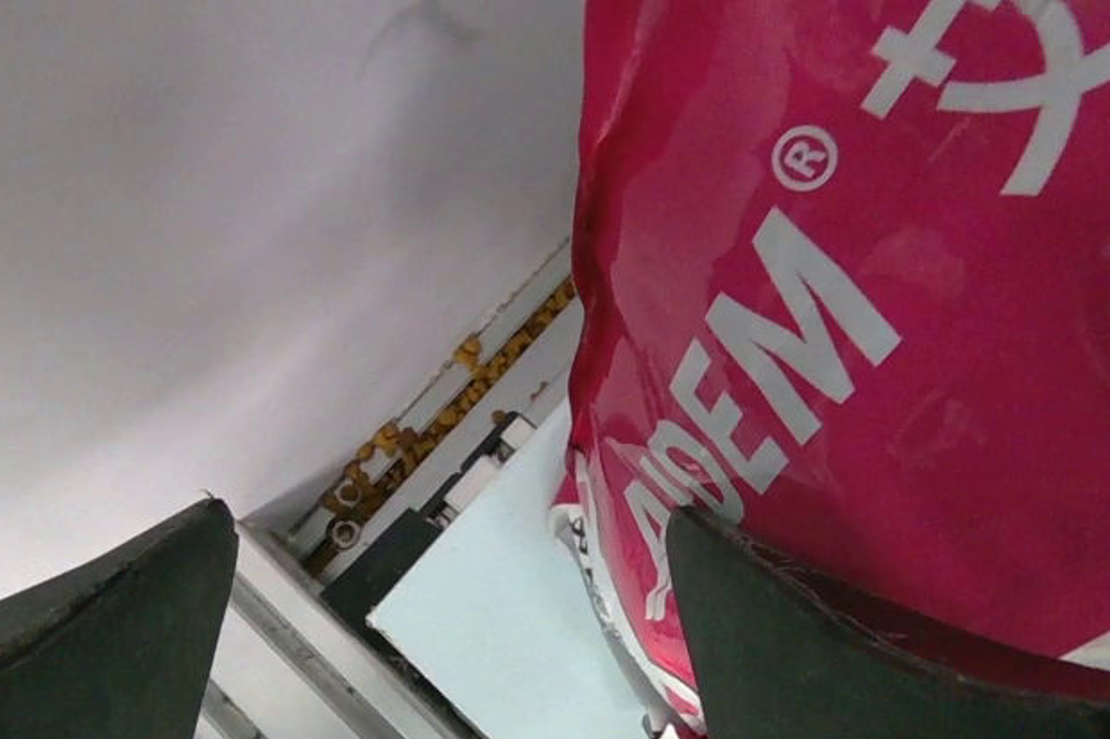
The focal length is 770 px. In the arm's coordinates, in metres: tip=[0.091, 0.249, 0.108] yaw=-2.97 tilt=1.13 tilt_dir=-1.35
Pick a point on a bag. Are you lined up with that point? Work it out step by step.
Bag: at (890, 228)
Going straight down, the gripper lands at: (481, 563)
Gap right in the image ≈ 0.058 m
Gap up in the image ≈ 0.022 m
Image right, in the arm's axes = (cos(yaw), sin(yaw)) = (cos(-2.97), sin(-2.97)) = (-0.985, -0.171)
Image up, in the arm's axes = (-sin(yaw), cos(yaw)) = (0.171, -0.985)
Move = gap right · image right + gap up · image up = 0.058 · (-0.985, -0.171) + 0.022 · (0.171, -0.985) = (-0.053, -0.032) m
Target = tip + move = (0.091, 0.249) + (-0.053, -0.032) = (0.038, 0.217) m
Length of the move = √((-0.053)² + (-0.032)²) = 0.062 m
Lined up (within 0.02 m)? 0.062 ≥ 0.02, so no
